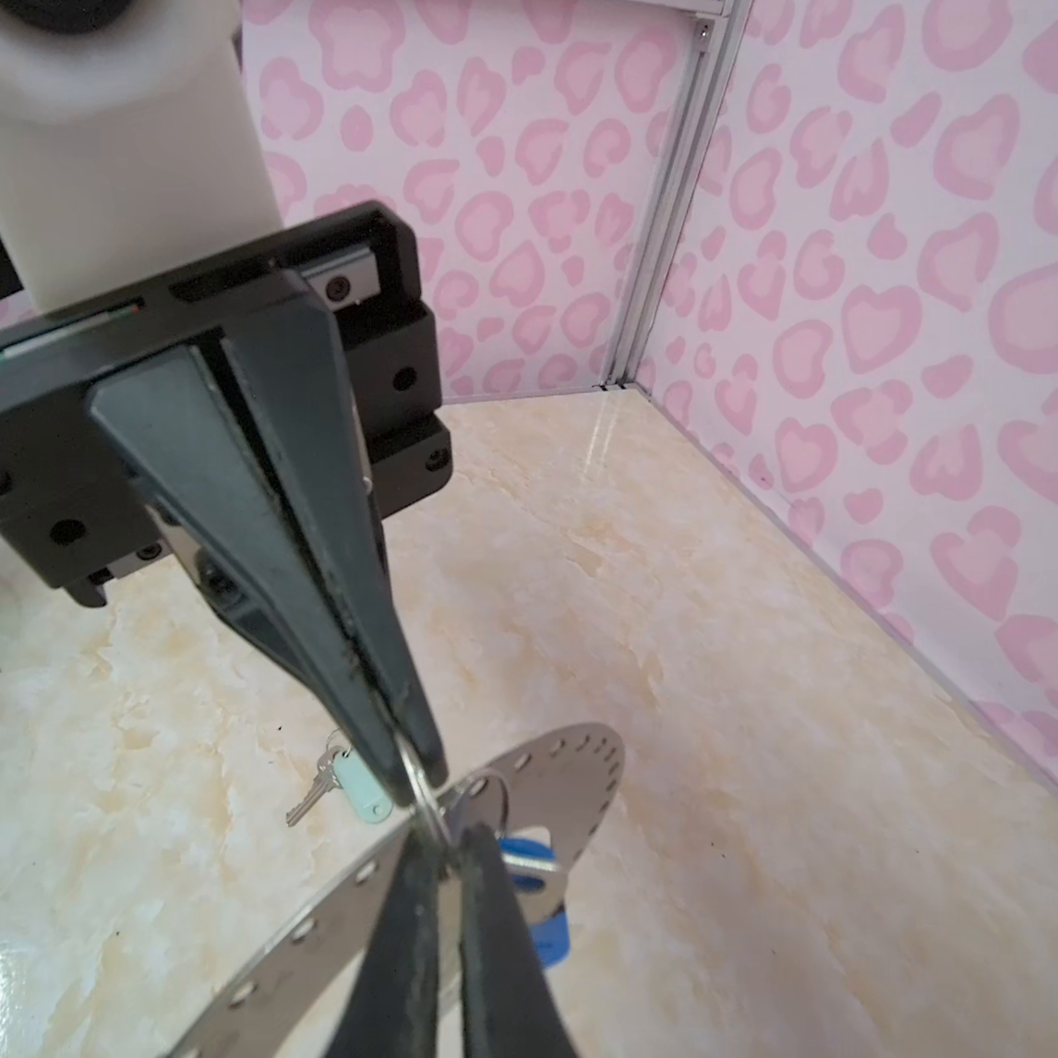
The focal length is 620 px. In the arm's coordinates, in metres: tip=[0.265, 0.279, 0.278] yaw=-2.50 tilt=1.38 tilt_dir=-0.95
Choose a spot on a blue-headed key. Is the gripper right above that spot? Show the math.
Blue-headed key: pixel (534, 869)
Going straight down, the gripper lands at: (450, 861)
Gap right in the image: about 0.019 m
Gap up in the image: about 0.011 m
Image right, in the arm's axes = (cos(yaw), sin(yaw)) = (cos(-2.50), sin(-2.50)) = (-0.801, -0.598)
Image up, in the arm's axes = (-sin(yaw), cos(yaw)) = (0.598, -0.801)
Move = gap right * image right + gap up * image up = 0.019 * (-0.801, -0.598) + 0.011 * (0.598, -0.801) = (-0.009, -0.020) m
New position = tip + move = (0.265, 0.279) + (-0.009, -0.020) = (0.256, 0.259) m
Distance to move = sqrt((-0.009)^2 + (-0.020)^2) = 0.022 m
Lined up (within 0.02 m)? 0.022 >= 0.02, so no
